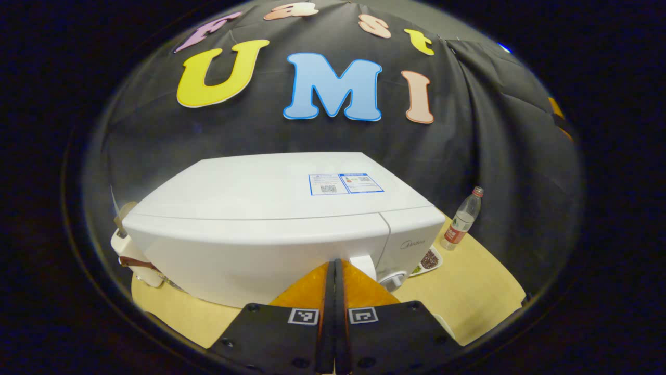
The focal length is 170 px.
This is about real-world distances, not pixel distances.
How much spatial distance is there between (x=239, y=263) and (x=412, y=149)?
0.766 metres

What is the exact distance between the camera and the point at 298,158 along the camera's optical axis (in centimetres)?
32.8

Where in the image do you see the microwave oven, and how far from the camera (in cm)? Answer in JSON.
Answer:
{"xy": [271, 224], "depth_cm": 13.5}

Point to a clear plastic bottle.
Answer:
[462,219]

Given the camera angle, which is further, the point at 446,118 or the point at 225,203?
the point at 446,118

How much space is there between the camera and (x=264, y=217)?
0.143 m

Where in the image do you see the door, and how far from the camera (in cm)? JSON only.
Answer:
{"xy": [249, 254], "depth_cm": 12.1}

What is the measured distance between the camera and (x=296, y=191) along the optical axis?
192 mm

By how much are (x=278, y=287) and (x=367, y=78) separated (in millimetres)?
730

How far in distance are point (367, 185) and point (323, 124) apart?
41.7cm

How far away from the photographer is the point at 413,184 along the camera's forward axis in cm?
75.1

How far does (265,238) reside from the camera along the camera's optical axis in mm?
120

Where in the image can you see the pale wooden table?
(468,291)

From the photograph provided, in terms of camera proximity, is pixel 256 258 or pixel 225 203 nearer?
pixel 256 258

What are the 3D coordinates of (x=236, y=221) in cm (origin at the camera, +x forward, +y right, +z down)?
(13.2, -8.9, 3.4)

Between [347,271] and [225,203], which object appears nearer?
[347,271]

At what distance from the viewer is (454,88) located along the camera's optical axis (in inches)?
22.61

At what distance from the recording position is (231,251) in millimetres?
116

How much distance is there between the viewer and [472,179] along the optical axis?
742 millimetres

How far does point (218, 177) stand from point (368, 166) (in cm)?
26.1

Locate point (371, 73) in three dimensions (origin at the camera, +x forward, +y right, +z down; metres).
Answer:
(0.491, 0.148, -0.515)
